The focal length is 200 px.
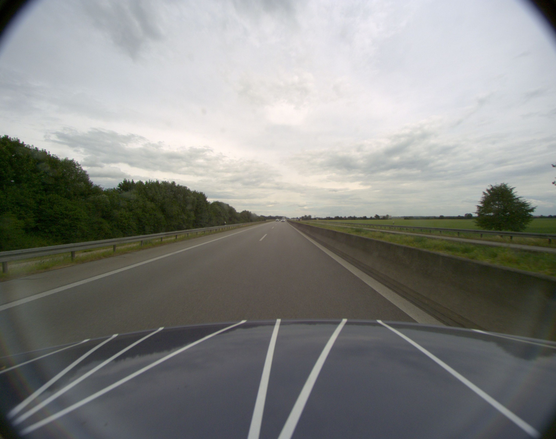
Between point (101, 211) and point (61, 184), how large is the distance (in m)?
6.96

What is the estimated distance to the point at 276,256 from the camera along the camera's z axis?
8.62 meters

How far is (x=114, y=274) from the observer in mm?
6424

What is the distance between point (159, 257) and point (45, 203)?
108 ft

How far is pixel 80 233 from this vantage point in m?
29.5

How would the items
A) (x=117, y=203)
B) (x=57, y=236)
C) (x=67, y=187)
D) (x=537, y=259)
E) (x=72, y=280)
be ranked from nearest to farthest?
(x=72, y=280) → (x=537, y=259) → (x=57, y=236) → (x=67, y=187) → (x=117, y=203)

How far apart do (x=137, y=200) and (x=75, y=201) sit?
41.3 feet

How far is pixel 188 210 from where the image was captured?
59.8 m

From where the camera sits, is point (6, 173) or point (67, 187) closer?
point (6, 173)

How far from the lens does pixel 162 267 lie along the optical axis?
23.6 feet

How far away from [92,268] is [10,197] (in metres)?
31.7

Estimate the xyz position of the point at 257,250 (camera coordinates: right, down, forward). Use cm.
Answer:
(-115, 154, 1056)

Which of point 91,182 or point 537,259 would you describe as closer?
point 537,259

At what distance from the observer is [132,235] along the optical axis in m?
39.3

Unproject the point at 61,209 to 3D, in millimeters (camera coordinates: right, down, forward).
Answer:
(-30633, -1681, 27522)

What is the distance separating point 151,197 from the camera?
50574mm

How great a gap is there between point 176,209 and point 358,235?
183 feet

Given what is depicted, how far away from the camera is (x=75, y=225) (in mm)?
28547

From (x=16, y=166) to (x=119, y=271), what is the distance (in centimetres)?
3775

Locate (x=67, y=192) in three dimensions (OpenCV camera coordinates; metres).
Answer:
(-35.39, -4.92, 32.62)

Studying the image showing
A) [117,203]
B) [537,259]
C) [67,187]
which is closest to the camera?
[537,259]

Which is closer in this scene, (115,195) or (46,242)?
(46,242)

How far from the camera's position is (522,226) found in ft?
76.4
